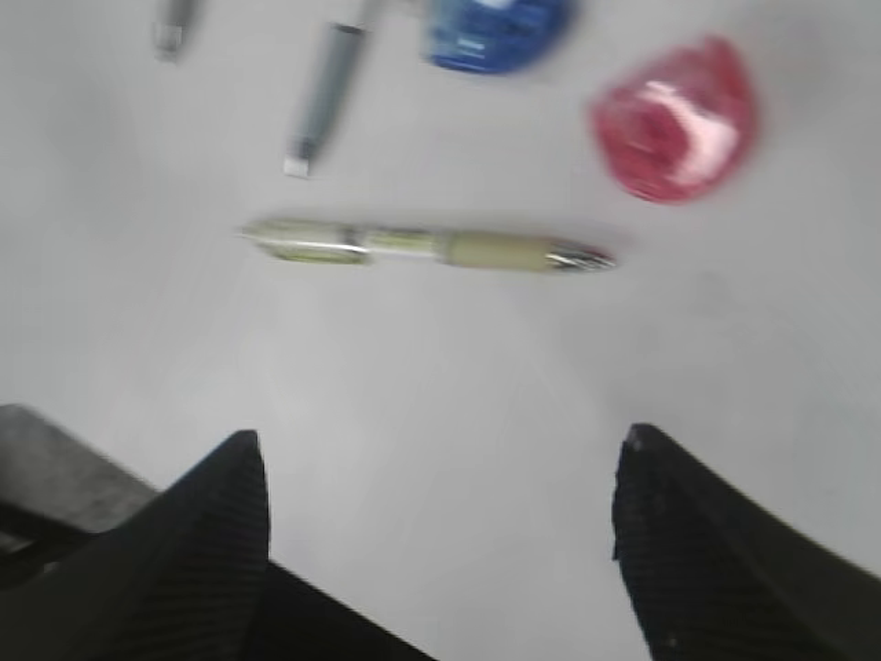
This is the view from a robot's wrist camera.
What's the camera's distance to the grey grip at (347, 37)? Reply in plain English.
About 22.6cm.
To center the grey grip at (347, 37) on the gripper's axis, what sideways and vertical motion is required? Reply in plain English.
You'd go 2.6cm left and 6.1cm up.
